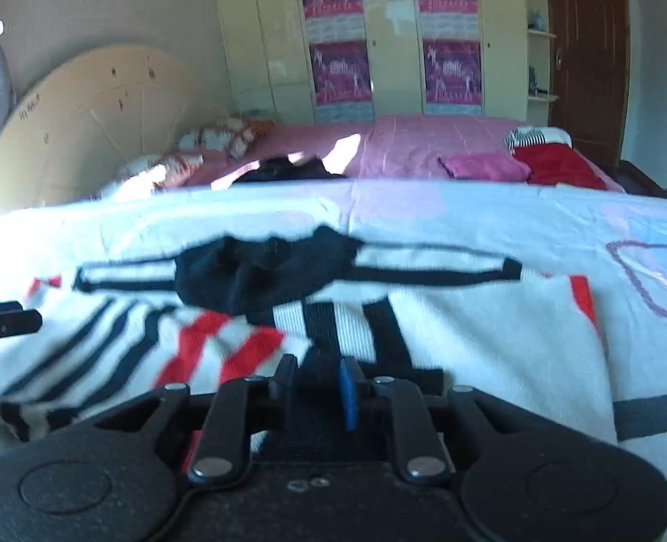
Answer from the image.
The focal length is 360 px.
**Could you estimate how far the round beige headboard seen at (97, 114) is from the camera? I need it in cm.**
114.3 centimeters

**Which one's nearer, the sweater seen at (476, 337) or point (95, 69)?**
the sweater seen at (476, 337)

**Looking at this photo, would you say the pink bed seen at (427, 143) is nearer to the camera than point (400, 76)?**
yes

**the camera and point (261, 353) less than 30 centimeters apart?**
yes

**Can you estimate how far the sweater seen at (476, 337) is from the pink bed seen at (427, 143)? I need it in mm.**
1245 millimeters

